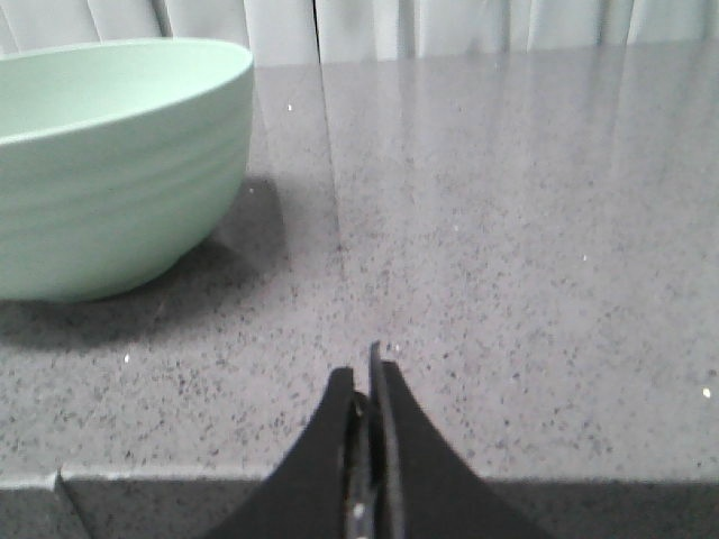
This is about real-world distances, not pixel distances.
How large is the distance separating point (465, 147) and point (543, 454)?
0.288 metres

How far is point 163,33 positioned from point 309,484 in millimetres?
776

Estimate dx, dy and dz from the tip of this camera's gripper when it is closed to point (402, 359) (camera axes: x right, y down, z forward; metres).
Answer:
(0.016, 0.010, 0.108)

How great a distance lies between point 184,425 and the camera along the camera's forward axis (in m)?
0.203

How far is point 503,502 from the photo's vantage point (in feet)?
0.223

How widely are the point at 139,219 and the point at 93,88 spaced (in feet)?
0.574

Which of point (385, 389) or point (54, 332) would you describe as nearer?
point (385, 389)

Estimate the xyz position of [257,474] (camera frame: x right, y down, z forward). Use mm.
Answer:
(-32, 72, 184)

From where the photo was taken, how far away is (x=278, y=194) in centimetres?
37.8

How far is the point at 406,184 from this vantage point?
37.7cm

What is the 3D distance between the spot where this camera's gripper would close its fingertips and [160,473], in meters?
0.106

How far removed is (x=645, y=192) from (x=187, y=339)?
0.277 m

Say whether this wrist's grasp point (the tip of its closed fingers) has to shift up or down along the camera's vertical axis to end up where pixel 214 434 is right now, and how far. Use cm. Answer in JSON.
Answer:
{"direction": "down", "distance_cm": 3.1}

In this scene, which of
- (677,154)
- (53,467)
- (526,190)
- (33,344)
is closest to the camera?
(53,467)

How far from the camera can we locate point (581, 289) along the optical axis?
10.13 inches

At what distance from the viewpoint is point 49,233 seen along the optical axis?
0.210m

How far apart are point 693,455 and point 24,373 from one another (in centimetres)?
25.4

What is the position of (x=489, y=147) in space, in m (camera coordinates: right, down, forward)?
(0.102, -0.083, 0.424)

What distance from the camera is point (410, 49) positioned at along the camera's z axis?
72.3 centimetres

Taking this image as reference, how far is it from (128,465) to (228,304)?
92mm

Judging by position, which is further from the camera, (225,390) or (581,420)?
(225,390)

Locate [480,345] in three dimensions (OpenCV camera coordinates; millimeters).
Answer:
(51, 37, 229)

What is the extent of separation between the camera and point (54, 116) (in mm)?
348

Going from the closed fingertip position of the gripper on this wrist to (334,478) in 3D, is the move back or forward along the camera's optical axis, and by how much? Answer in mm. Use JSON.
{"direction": "back", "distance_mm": 43}

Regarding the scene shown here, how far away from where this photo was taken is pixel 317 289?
273 millimetres

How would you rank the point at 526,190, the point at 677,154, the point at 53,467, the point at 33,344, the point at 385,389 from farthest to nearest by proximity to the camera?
the point at 677,154 → the point at 526,190 → the point at 33,344 → the point at 53,467 → the point at 385,389
